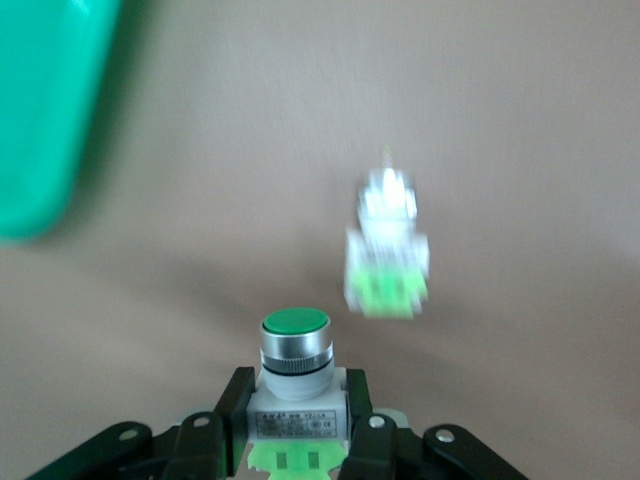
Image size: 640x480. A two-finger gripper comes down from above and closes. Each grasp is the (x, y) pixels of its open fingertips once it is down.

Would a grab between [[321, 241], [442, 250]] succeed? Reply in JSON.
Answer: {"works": true}

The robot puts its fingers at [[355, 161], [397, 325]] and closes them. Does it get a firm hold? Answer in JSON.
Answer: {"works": true}

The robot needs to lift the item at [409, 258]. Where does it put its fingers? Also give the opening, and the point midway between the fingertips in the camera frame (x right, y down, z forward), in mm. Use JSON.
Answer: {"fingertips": [[326, 240], [437, 244]], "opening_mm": 58, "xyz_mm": [30, -1, 200]}

